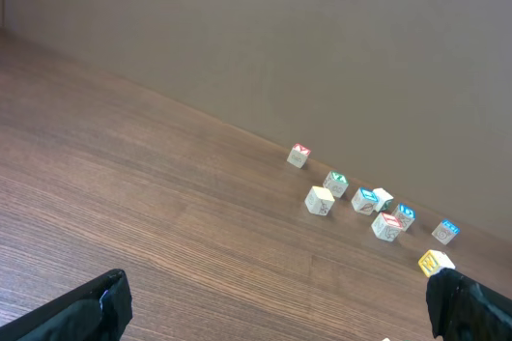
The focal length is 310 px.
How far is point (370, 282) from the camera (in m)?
0.390
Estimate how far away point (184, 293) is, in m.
0.277
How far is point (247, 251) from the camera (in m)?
0.351
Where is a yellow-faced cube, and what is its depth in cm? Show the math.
Pixel: (435, 261)
Edges: (420, 266), (448, 257)
Apparent span = √((448 − 420)² + (266 − 257)²) = 29 px
Real span ≈ 4.0 cm
Distance from the camera = focal length × real span ÷ apparent span = 310 × 4.0 ÷ 29 = 42.8 cm
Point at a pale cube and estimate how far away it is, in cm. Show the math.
Pixel: (319, 199)
Edges: (312, 213), (326, 189)
Apparent span = √((326 − 312)² + (213 − 189)²) = 28 px
Real span ≈ 4.2 cm
Distance from the camera = focal length × real span ÷ apparent span = 310 × 4.2 ÷ 28 = 46.5 cm
